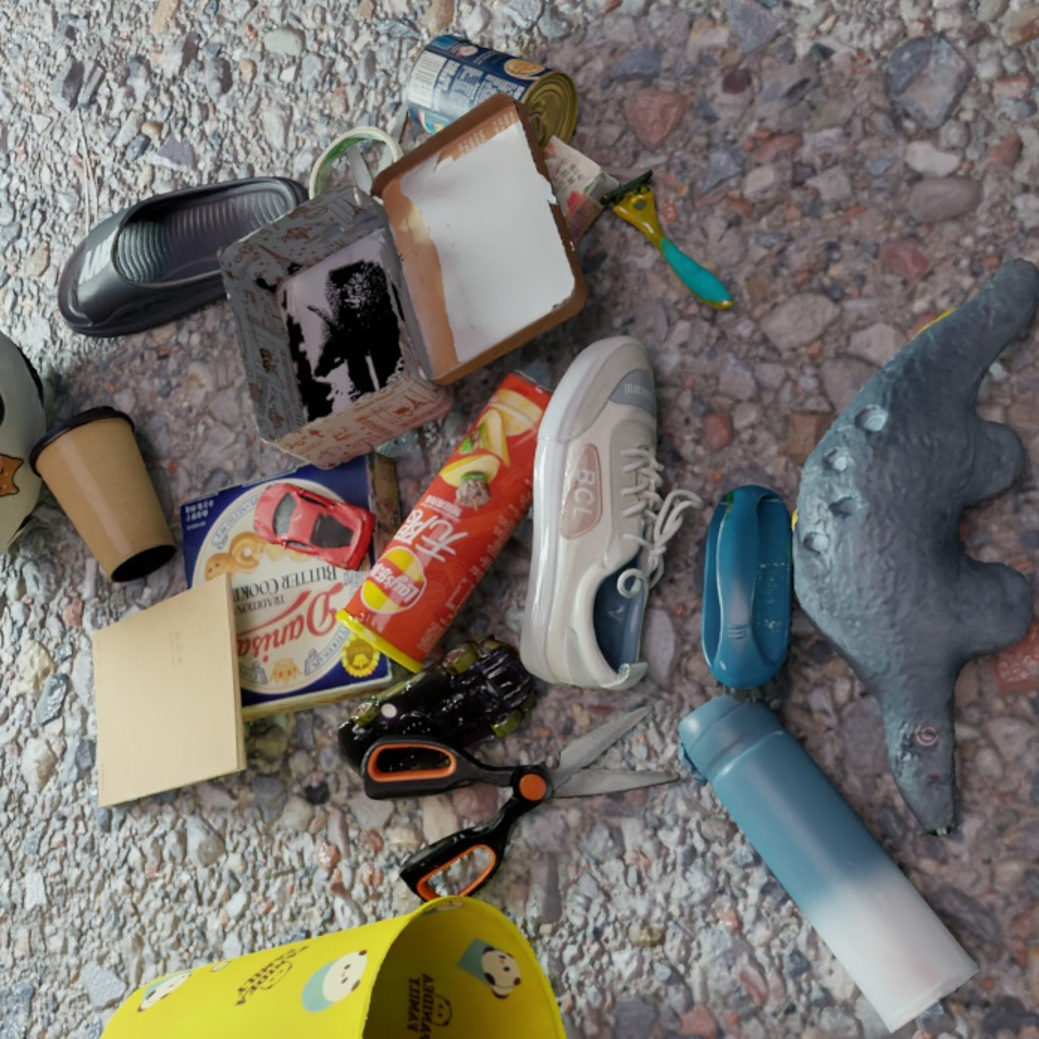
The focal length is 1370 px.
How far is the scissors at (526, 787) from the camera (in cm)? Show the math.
Edges: (367, 751), (649, 713)
Actual span across the view ≈ 19.8 cm
Span in the image = √((649 - 367)² + (751 - 713)²) = 285 px
Distance = focal length × actual span / span in the image = 1370 × 19.8 / 285 = 95.2 cm
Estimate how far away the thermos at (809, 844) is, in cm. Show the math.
Edges: (709, 700), (936, 1002)
Actual span across the view ≈ 23.1 cm
Span in the image = √((936 - 709)² + (1002 - 700)²) = 378 px
Distance = focal length × actual span / span in the image = 1370 × 23.1 / 378 = 83.7 cm
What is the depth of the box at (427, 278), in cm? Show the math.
Edges: (247, 383), (561, 204)
Actual span across the view ≈ 25.9 cm
Span in the image = √((561 - 247)² + (383 - 204)²) = 361 px
Distance = focal length × actual span / span in the image = 1370 × 25.9 / 361 = 98.3 cm
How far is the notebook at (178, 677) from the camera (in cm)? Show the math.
Edges: (226, 577), (100, 804)
Actual span across the view ≈ 20.6 cm
Span in the image = √((226 - 100)² + (804 - 577)²) = 260 px
Distance = focal length × actual span / span in the image = 1370 × 20.6 / 260 = 108.5 cm
